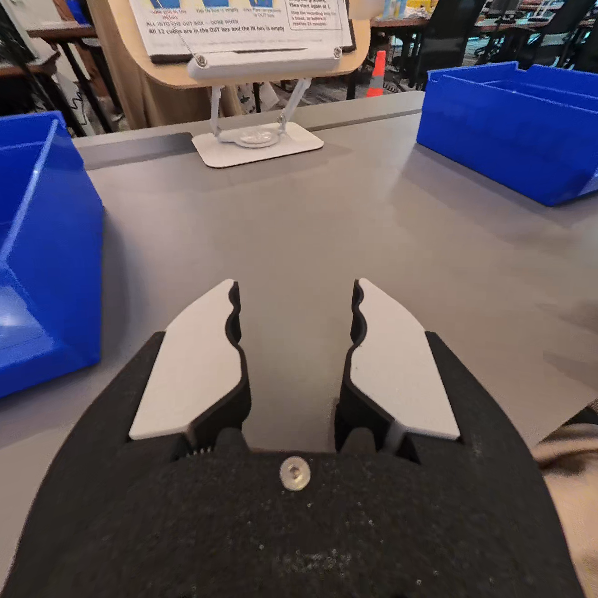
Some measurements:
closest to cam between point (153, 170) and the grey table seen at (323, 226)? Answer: The grey table seen at (323, 226).
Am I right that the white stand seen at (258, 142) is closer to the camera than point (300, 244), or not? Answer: No.
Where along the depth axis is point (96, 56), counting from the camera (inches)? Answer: 85.8 inches.
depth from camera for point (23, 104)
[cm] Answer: 175.8 centimeters.
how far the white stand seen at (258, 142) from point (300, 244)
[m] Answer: 0.295 meters.
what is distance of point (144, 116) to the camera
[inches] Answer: 50.9 inches.
